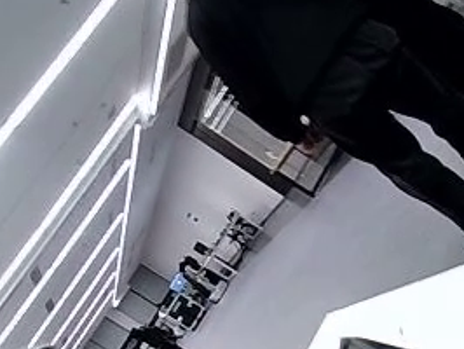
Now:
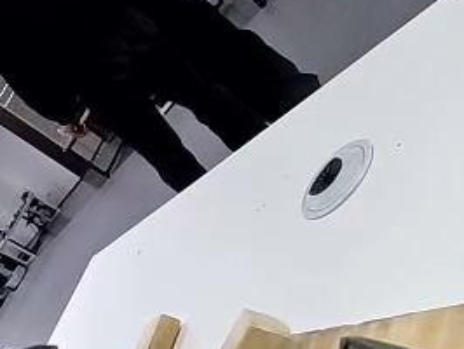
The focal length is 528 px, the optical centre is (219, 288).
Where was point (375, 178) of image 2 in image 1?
out of view
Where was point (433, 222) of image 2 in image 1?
out of view
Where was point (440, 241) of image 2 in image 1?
out of view
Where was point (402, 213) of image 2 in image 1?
out of view
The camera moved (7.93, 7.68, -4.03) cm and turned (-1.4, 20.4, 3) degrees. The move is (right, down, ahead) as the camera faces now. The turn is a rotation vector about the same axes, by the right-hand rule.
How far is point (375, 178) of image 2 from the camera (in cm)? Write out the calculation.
Match in image 1: out of view, so can't triangulate
Depth ≈ 32.9 cm
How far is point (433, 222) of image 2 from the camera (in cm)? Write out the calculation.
Match in image 1: out of view, so can't triangulate
Depth ≈ 26.5 cm
